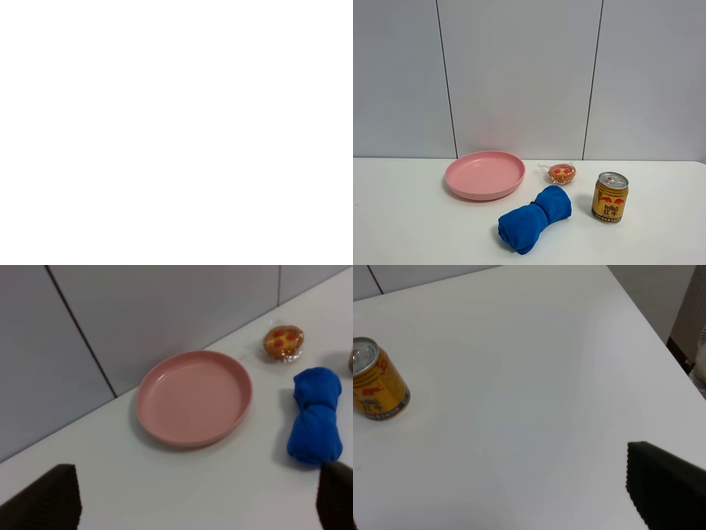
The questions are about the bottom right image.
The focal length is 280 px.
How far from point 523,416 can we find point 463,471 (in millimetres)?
120

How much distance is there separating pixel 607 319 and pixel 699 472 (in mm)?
538

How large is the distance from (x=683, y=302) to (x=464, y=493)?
1.317 m

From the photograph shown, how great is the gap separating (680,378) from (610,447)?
0.194 metres

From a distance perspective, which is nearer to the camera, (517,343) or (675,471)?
(675,471)

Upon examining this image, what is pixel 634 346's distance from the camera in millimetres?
533

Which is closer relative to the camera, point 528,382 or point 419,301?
point 528,382

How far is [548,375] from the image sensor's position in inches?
19.09

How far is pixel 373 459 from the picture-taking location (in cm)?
39.3

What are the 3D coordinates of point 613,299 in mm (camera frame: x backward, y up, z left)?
(-628, 201, -190)

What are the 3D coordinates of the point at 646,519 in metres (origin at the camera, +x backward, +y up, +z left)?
(-0.105, -0.049, -0.044)

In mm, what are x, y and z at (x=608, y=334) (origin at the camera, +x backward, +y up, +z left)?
(-556, 108, -159)

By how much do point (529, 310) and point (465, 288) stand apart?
179 millimetres

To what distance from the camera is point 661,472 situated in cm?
9.3

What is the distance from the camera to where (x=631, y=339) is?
547 millimetres

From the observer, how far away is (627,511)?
333 millimetres

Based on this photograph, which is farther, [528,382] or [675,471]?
[528,382]

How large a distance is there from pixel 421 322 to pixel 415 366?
13.2 cm

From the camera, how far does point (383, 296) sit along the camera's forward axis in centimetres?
65.4

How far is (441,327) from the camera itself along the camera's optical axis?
0.581m

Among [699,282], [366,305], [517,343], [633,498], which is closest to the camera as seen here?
[633,498]

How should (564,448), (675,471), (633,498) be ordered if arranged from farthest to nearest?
1. (564,448)
2. (633,498)
3. (675,471)

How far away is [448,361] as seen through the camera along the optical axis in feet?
1.697
